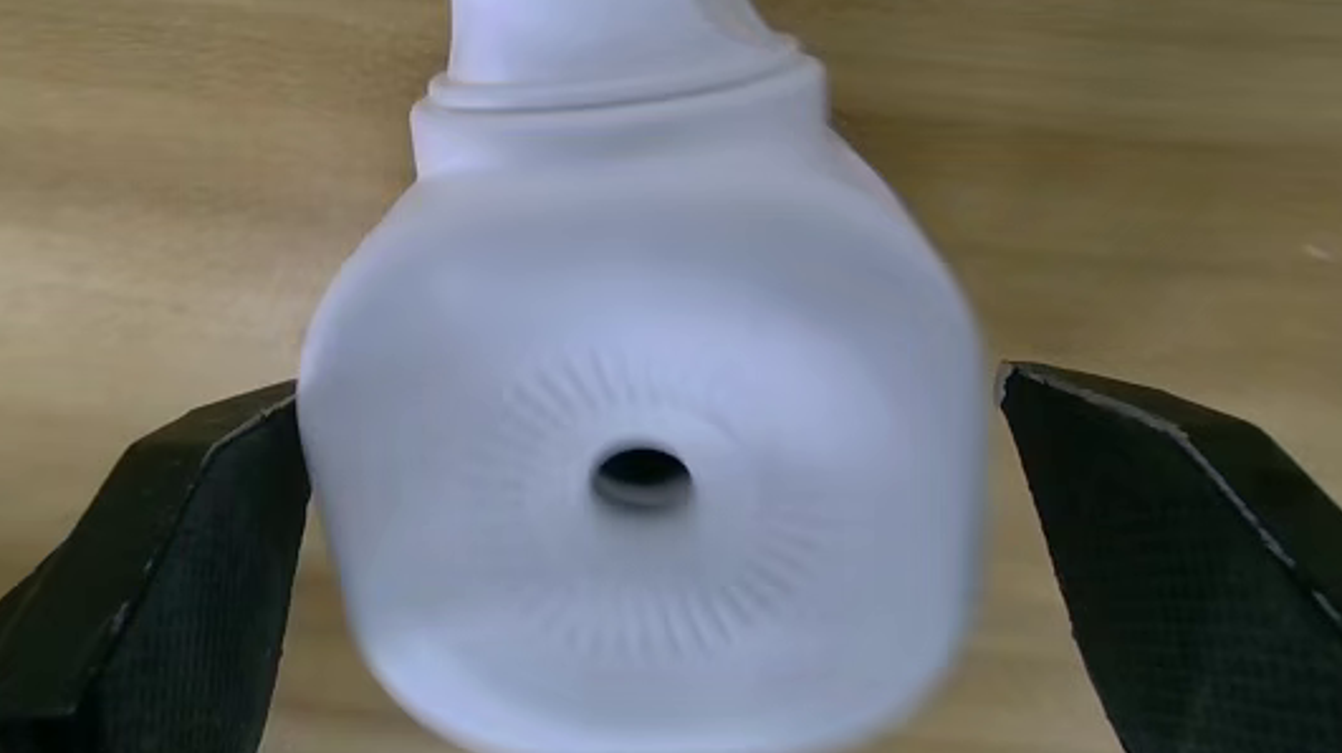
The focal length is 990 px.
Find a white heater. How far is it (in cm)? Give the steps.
Location: (648, 481)
Endpoints: (377, 229), (942, 264)
Size in pixels = √((942 − 377)² + (264 − 229)²) = 566 px
Real size ≈ 4.7 cm
Distance from the camera = focal length × real size ÷ size in pixels = 990 × 4.7 ÷ 566 = 8.2 cm
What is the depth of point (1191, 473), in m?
0.072
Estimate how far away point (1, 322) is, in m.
0.125
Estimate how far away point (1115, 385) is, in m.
0.089
